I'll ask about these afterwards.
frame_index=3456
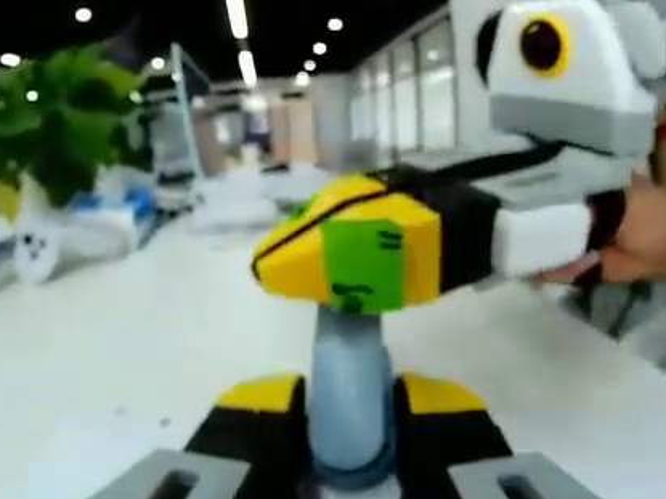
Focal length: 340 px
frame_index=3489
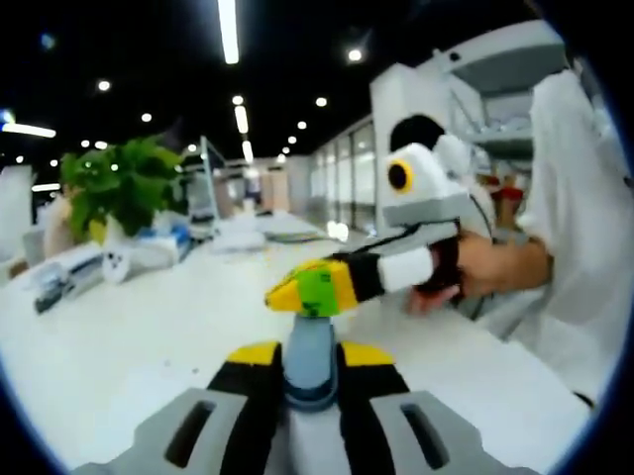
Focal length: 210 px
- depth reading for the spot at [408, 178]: 155 mm
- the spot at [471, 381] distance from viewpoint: 84 mm
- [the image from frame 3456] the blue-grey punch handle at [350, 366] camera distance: 91 mm
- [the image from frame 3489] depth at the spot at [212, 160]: 484 mm
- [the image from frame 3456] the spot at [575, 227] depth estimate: 84 mm
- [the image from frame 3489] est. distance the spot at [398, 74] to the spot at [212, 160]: 2621 mm
